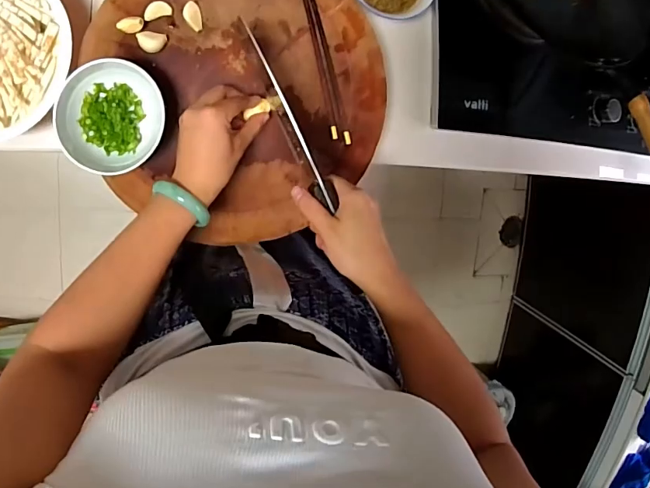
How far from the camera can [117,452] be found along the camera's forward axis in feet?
0.71

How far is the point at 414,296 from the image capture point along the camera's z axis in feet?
1.44

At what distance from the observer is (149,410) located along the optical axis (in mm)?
246

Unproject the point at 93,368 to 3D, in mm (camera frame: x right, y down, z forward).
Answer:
(-186, 108, 354)

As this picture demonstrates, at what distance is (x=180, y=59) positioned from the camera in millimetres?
499

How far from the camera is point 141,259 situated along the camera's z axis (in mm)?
406

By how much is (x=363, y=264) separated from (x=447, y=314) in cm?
137.7

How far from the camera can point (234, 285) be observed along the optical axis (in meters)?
0.46

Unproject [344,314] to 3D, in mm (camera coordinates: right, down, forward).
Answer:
(21, 69, 474)

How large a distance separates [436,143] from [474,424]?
409mm

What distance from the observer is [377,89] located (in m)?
0.56

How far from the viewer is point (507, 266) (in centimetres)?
173.3

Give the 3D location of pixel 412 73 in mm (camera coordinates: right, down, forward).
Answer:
(128, -226, 621)

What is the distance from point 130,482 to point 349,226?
30.1cm

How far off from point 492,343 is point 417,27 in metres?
1.46

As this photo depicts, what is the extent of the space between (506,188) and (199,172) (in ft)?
4.90

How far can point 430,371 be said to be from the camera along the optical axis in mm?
421

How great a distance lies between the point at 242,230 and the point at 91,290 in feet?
0.73
